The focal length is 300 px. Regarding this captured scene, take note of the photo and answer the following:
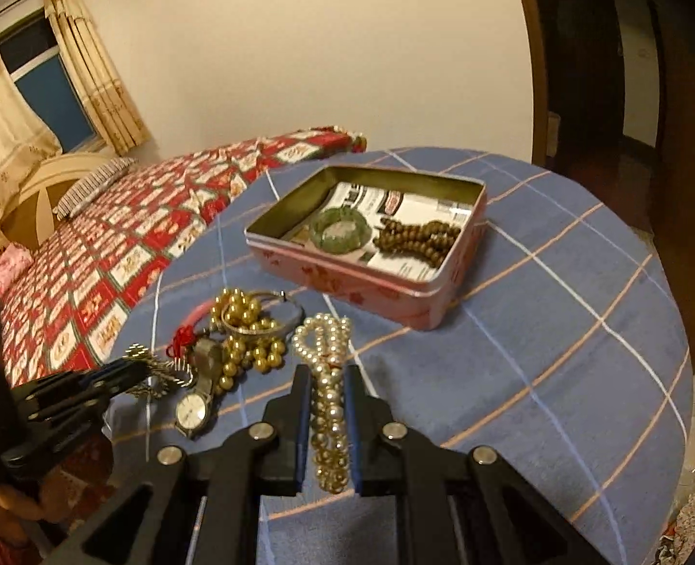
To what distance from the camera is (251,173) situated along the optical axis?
1.668ft

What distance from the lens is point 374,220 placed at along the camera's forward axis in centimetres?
31.8

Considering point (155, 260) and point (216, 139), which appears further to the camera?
point (216, 139)

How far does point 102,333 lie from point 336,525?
1.268ft

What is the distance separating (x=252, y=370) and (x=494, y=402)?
0.576 feet

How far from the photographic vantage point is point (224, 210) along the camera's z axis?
15.99 inches

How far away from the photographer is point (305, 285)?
0.266m

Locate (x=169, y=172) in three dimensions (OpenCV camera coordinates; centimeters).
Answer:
(-59.9, -39.1, 83.7)

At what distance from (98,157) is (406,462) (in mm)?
2313

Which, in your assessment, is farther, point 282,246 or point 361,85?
point 361,85

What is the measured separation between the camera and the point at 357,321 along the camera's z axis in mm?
228

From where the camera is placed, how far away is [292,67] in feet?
4.274

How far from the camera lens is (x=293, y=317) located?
0.245 m

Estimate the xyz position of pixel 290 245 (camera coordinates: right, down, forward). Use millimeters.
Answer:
(-47, -31, 240)

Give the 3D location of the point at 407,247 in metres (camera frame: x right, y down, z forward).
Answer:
(0.052, -0.030, 0.252)

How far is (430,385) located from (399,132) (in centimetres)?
147.9

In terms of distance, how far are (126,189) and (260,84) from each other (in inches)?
40.15

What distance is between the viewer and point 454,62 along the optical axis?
0.972m

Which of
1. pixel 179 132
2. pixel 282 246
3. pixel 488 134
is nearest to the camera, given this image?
pixel 282 246

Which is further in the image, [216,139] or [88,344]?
[216,139]

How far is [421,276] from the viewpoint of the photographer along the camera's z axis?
243 millimetres

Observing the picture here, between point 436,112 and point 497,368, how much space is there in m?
1.384

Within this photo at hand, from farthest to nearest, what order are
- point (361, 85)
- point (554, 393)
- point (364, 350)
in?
point (361, 85)
point (364, 350)
point (554, 393)
